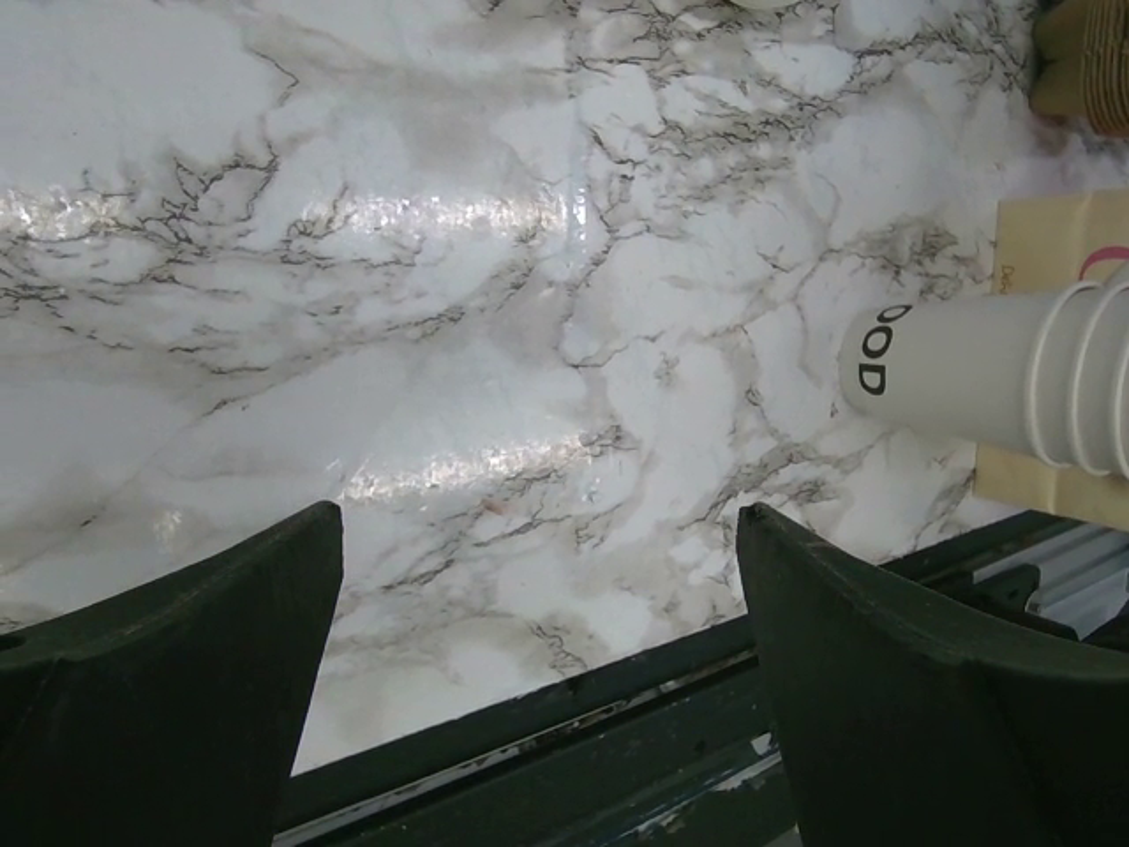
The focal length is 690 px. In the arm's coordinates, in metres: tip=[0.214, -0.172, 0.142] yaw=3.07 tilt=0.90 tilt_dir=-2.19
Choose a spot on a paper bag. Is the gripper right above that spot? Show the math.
Paper bag: at (1055, 242)
Where the gripper would land: (362, 442)
Offset right in the picture ≈ 0.425 m
Offset up in the picture ≈ 0.096 m
Picture right, in the arm's axes = (cos(yaw), sin(yaw)) = (cos(3.07), sin(3.07)) = (-0.997, 0.072)
Picture up, in the arm's axes = (-sin(yaw), cos(yaw)) = (-0.072, -0.997)
Move = offset right × picture right + offset up × picture up = 0.425 × (-0.997, 0.072) + 0.096 × (-0.072, -0.997) = (-0.431, -0.065) m
Goal = tip + move = (0.214, -0.172) + (-0.431, -0.065) = (-0.217, -0.237) m
Length of the move = √((-0.431)² + (-0.065)²) = 0.436 m
Lined up (within 0.02 m)? 0.436 ≥ 0.02, so no
